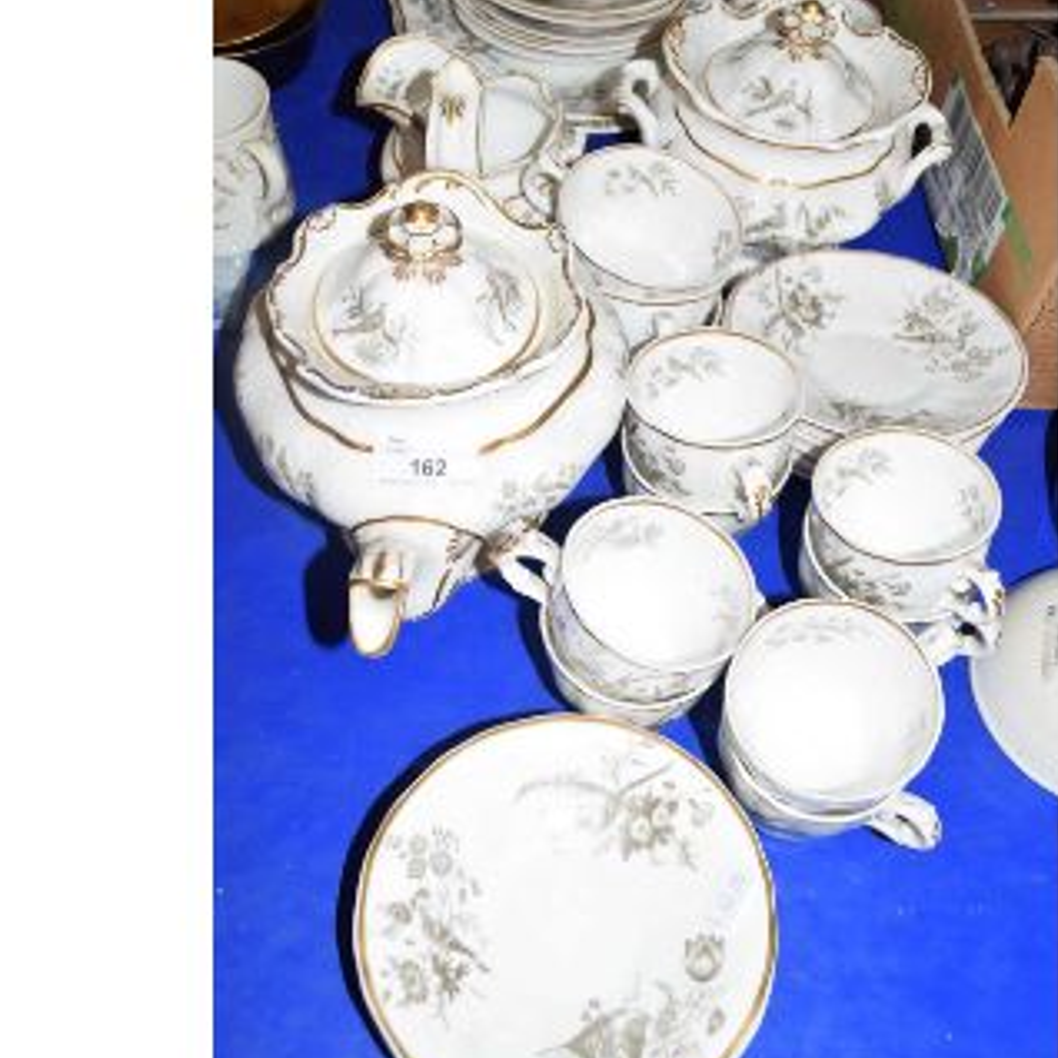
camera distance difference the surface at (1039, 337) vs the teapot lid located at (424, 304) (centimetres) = 25.2
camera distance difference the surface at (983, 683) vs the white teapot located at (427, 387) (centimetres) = 16.2
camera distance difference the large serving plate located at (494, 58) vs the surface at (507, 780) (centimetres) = 30.3
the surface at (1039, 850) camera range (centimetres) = 94.9
